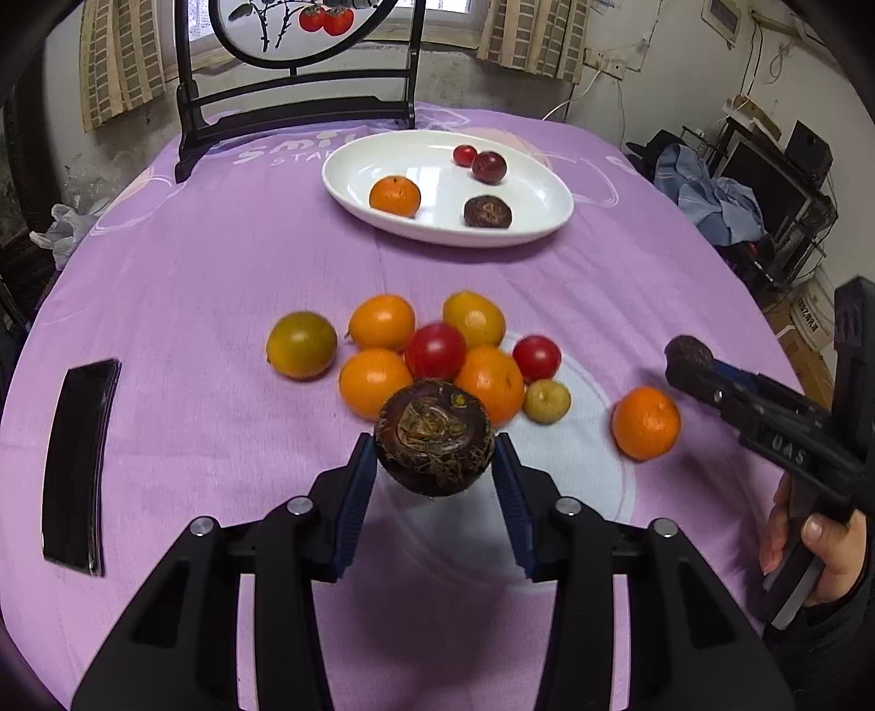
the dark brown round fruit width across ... 1.6 inches
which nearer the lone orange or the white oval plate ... the lone orange
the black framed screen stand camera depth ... 14.6 inches
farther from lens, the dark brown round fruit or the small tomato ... the small tomato
